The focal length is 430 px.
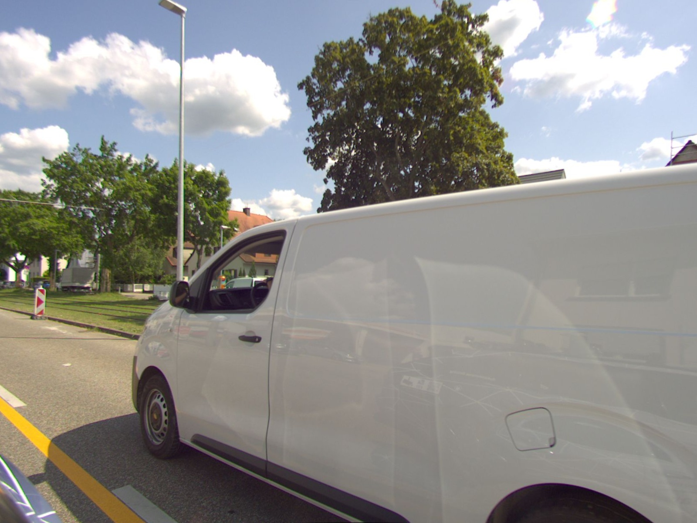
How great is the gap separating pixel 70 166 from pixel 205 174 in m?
16.5

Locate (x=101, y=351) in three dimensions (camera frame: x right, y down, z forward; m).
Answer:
(-5.71, 2.01, 10.19)

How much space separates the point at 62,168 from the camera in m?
38.8

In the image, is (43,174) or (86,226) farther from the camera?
(86,226)

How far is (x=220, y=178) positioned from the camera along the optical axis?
3093 centimetres

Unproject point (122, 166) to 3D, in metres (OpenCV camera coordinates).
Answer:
(-20.72, -8.45, 40.30)

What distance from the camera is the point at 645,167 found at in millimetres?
1552

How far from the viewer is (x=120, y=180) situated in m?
39.9

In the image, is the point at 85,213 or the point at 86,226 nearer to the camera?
the point at 86,226

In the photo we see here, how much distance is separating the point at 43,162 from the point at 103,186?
493cm

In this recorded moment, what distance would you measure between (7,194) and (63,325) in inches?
2426

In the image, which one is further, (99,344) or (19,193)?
(19,193)

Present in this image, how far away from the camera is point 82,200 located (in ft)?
145

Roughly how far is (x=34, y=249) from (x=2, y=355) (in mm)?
54763

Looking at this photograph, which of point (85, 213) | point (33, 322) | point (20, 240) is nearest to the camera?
point (33, 322)

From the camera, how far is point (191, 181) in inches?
1192

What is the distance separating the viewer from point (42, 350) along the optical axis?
10.2 meters

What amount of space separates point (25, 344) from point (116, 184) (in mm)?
30842

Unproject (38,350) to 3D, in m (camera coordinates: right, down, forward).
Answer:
(-7.14, 1.99, 10.16)

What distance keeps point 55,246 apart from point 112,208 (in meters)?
9.66

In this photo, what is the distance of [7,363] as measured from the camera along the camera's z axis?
8.20m

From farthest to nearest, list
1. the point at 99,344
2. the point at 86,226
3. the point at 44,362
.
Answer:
the point at 86,226, the point at 99,344, the point at 44,362

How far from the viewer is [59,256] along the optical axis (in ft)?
163
